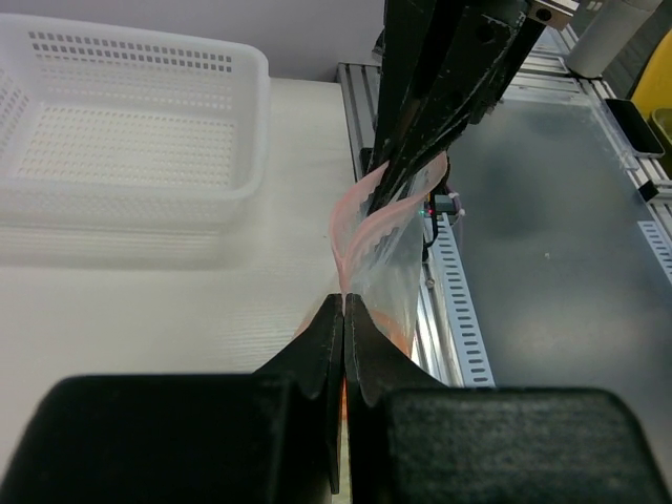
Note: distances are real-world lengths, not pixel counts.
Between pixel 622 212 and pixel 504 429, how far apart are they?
2.617 feet

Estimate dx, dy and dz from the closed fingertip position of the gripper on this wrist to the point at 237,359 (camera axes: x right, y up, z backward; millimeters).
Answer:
(-114, -97, -297)

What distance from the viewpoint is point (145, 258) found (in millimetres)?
484

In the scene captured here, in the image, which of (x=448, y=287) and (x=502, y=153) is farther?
(x=502, y=153)

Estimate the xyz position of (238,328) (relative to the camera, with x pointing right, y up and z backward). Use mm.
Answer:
(-116, -85, -464)

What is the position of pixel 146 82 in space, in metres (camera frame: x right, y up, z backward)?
(-0.276, 0.241, -0.575)

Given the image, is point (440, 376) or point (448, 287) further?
point (448, 287)

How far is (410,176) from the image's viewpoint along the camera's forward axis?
223 millimetres

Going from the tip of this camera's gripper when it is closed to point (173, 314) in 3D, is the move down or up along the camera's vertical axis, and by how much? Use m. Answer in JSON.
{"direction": "down", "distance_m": 0.050}

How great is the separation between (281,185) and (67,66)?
0.33 m

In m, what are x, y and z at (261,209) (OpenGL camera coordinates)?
(-0.107, 0.058, -0.553)

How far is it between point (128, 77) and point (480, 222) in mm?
544

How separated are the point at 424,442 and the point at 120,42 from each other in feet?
2.13

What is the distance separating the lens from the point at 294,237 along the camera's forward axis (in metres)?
0.54

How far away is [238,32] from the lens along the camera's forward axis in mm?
660

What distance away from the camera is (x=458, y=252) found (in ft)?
1.88

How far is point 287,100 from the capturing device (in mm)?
671

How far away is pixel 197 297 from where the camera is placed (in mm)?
473

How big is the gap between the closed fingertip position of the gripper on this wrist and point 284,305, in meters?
0.35

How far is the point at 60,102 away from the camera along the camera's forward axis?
0.57 metres

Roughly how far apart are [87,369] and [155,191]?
193 millimetres

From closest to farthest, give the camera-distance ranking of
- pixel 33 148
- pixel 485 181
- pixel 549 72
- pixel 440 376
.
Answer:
pixel 440 376 → pixel 33 148 → pixel 485 181 → pixel 549 72

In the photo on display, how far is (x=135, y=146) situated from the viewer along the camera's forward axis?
56.1 cm

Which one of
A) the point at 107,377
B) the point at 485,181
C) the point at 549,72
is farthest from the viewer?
the point at 549,72

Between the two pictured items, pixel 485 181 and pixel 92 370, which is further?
pixel 485 181

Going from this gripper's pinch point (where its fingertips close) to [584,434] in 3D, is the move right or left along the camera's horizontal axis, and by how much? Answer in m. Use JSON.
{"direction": "right", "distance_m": 0.018}

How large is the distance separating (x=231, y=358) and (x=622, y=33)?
939mm
